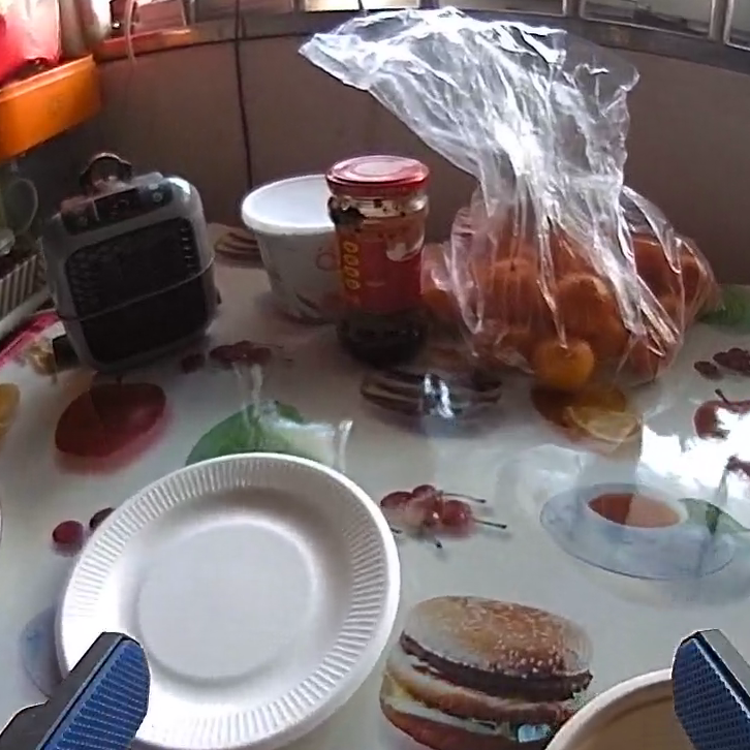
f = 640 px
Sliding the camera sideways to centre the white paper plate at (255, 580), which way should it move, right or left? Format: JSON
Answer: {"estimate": "left"}
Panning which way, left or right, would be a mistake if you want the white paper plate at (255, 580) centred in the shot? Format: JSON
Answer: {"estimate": "right"}
